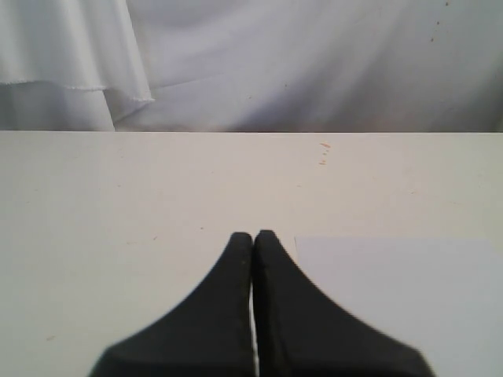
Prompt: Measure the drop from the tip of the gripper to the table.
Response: About 19.6 cm

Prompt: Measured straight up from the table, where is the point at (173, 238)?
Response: About 0.0 cm

